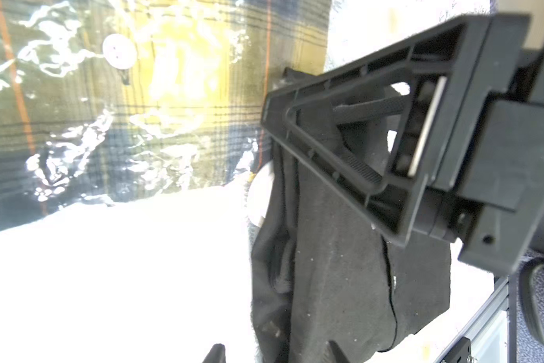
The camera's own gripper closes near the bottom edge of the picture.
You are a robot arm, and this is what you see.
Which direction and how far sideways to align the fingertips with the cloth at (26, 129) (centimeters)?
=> left by 9.6
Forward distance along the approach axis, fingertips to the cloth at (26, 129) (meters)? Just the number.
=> 0.043
